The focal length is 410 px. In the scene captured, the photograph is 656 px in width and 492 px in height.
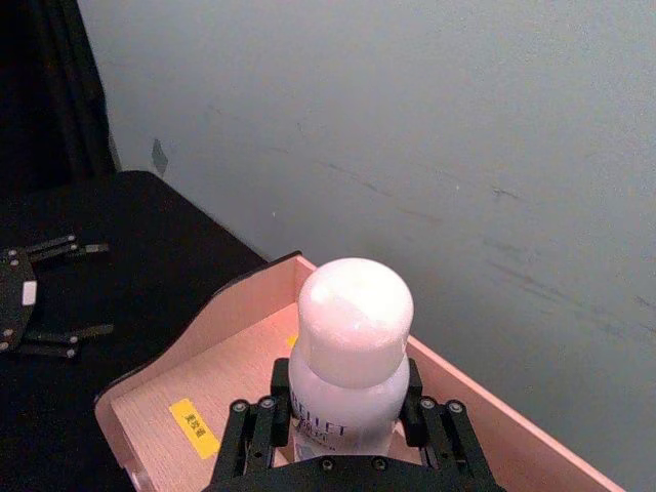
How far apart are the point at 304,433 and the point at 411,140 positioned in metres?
0.258

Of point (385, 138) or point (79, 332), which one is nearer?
point (79, 332)

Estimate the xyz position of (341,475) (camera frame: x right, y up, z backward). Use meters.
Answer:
(0.004, -0.057, -0.100)

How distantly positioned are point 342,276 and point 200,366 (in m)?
0.242

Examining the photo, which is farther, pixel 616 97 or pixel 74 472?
pixel 74 472

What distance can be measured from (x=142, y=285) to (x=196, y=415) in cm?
27.9

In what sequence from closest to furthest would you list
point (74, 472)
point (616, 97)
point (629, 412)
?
point (616, 97) → point (629, 412) → point (74, 472)

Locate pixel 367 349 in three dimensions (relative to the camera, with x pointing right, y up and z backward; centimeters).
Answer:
(1.1, -2.7, -10.7)

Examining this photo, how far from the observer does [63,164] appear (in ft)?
2.783

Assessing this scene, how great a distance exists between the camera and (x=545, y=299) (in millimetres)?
301

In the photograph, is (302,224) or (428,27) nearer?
(428,27)

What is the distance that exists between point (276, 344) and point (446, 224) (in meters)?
0.176

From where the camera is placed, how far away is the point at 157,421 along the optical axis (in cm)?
27.8

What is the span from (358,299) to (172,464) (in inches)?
8.60

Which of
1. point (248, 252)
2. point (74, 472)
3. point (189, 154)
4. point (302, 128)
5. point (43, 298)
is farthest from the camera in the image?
point (189, 154)

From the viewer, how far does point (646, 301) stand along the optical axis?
253 mm

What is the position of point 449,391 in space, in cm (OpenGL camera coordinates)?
(8.3, -9.7, -26.8)

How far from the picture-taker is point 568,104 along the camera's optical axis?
24.3 centimetres

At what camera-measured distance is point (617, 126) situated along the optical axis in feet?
0.753

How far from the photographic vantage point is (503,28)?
253 millimetres

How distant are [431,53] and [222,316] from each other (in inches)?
10.10

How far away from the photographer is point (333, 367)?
114mm

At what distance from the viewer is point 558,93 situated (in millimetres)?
245
